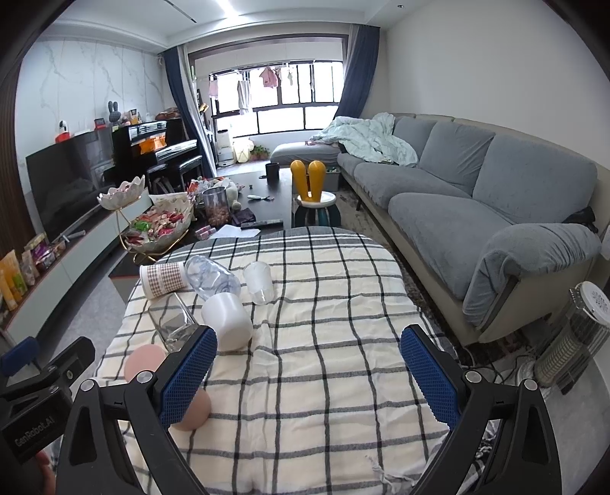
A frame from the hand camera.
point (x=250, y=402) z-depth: 9.9 inches
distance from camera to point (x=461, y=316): 25.3 inches
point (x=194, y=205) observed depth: 36.7 inches
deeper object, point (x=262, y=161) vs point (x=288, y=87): Point (x=262, y=161)
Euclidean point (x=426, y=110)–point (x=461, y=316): 93.2 inches
